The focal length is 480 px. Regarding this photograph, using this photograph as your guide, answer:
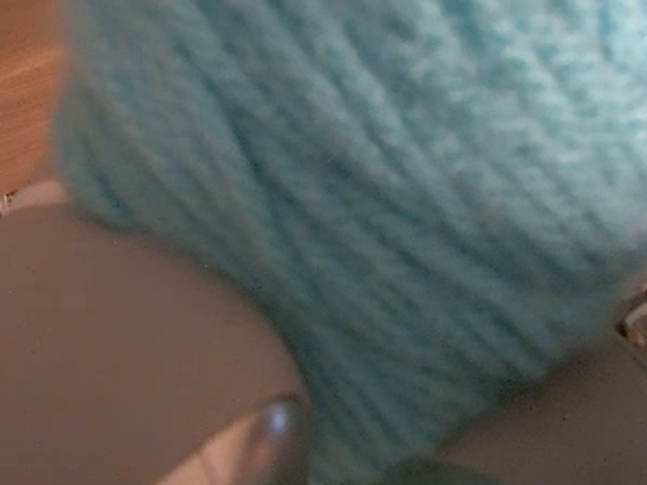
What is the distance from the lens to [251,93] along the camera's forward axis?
0.197 feet

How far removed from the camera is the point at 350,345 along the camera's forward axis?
6.2 cm

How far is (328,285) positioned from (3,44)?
639 millimetres

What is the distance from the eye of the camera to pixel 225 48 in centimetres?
6.1

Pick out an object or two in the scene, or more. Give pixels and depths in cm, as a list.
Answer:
- ball (397, 126): 5.6 cm

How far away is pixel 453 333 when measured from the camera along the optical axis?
0.058 m

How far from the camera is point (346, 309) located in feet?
0.201

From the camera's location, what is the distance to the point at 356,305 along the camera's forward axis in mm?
61

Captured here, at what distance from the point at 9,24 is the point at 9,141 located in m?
0.181

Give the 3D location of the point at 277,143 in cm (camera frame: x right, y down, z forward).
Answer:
(-0.5, -1.1, 6.0)

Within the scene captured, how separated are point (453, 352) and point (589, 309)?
0.020 metres

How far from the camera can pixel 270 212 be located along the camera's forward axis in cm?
6.1

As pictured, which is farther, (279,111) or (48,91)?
(48,91)

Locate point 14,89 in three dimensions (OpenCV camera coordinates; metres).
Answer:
(-0.349, -0.162, 0.623)

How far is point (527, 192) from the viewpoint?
2.14 inches
